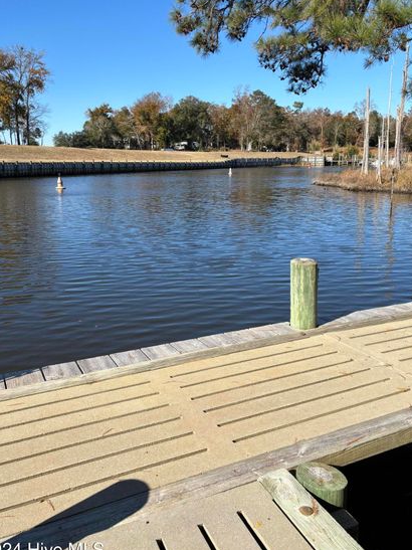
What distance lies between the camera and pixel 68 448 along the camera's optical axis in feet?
10.9

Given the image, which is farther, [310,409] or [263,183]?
[263,183]

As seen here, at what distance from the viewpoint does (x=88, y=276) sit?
1087 centimetres

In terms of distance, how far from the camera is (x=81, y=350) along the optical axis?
22.6 ft

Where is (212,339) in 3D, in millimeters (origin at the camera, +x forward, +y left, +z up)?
(5215, -69, -679)

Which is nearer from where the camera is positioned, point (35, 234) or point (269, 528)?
point (269, 528)

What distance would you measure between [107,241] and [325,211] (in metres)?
11.4

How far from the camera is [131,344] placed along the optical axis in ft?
23.4

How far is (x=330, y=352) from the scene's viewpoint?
4889 millimetres

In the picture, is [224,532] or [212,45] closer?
[224,532]

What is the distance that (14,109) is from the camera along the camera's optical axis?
6479 centimetres

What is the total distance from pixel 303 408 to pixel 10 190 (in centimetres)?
3181

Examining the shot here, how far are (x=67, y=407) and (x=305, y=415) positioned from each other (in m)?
1.84

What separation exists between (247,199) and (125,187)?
1182cm

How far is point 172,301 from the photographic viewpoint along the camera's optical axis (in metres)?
9.02

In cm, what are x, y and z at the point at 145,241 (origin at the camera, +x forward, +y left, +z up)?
(1477, 183, 100)

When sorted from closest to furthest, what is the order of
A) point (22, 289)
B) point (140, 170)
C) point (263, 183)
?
point (22, 289), point (263, 183), point (140, 170)

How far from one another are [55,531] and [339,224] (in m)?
17.0

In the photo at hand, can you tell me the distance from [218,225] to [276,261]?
6073 mm

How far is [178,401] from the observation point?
3.94m

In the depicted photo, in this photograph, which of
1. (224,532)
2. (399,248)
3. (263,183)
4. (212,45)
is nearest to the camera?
(224,532)

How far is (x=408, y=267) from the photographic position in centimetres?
1172

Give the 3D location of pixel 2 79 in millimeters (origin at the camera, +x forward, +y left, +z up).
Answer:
(61471, 25836, 24751)
